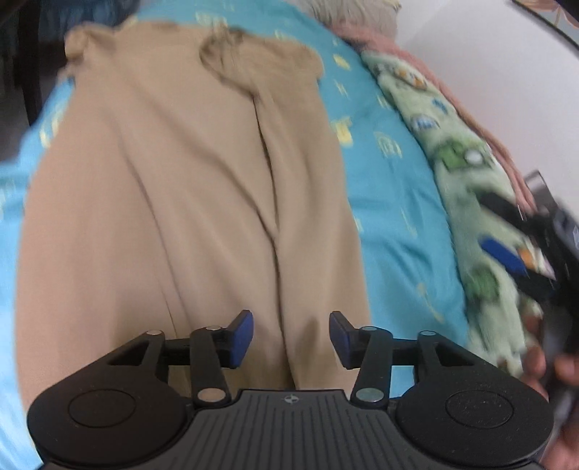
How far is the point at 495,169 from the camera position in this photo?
0.471m

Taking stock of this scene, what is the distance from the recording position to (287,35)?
52.1 centimetres

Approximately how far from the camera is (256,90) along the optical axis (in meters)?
0.284

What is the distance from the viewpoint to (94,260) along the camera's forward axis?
6.09 inches

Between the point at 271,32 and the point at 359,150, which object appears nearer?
the point at 359,150

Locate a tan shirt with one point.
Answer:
(188, 203)

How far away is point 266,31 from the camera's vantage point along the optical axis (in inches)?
18.62

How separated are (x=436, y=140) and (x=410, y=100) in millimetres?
145

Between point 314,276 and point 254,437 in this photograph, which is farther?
point 314,276

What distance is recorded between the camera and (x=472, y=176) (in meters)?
0.486

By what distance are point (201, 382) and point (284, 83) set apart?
0.377 meters

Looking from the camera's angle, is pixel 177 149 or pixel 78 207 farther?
pixel 177 149

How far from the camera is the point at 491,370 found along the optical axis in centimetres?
6.0

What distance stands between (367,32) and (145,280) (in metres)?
1.052

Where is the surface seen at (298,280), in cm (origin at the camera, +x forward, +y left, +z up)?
(20.4, -0.5, -2.0)

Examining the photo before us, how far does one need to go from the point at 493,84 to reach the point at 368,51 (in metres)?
0.516

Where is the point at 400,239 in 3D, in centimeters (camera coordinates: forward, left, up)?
(32.0, -13.7, 1.7)

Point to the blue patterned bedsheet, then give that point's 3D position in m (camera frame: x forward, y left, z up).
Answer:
(391, 203), at (0.378, -0.148, 0.074)

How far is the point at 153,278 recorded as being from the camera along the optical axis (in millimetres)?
172
